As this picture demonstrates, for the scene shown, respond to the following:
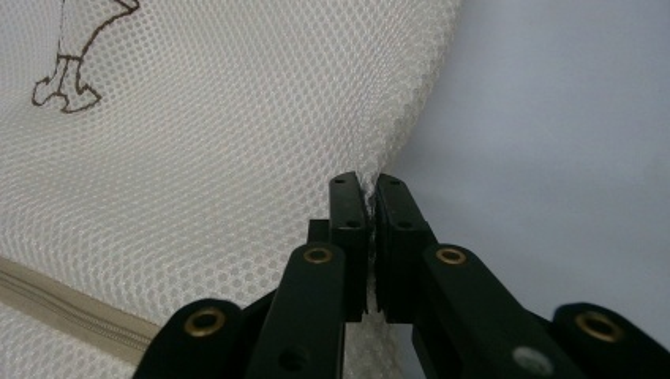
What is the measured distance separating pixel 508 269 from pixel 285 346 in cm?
9.1

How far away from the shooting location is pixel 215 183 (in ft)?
0.462

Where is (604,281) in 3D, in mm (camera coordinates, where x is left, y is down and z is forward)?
(-86, 29, 108)

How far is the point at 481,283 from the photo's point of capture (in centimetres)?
6.1

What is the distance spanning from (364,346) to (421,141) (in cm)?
8.4

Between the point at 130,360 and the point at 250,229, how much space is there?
5.1 centimetres

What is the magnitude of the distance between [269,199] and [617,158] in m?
0.128

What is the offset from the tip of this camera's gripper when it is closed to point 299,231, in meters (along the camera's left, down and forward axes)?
(0.020, 0.007, 0.002)

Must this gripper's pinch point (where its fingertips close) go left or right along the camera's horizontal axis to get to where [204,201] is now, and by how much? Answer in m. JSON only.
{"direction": "left", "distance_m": 0.060}

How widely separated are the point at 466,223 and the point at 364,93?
2.47 inches

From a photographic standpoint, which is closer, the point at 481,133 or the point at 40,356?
the point at 40,356

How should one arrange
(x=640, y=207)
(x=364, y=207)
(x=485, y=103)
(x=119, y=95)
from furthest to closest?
(x=119, y=95)
(x=485, y=103)
(x=640, y=207)
(x=364, y=207)

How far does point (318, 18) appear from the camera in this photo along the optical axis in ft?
0.529

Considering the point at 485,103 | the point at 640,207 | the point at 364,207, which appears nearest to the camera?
the point at 364,207

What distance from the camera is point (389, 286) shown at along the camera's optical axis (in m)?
0.076

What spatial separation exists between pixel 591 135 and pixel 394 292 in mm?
108

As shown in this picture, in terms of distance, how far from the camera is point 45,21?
0.197 m

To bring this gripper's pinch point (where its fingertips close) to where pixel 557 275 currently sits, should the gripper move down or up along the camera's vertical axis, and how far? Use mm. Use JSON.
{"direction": "down", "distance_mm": 22}

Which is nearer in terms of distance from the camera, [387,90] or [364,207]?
[364,207]

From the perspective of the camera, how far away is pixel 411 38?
5.47 inches

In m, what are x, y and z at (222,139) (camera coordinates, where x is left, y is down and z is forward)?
(0.051, -0.022, 0.155)

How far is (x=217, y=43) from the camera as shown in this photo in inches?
6.78

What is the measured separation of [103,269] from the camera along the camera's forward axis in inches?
4.61

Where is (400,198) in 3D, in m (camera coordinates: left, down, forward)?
(-0.017, 0.002, 0.088)

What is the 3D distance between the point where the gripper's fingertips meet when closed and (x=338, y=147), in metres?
0.031

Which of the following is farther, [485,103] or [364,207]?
[485,103]

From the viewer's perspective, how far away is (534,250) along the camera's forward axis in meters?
0.115
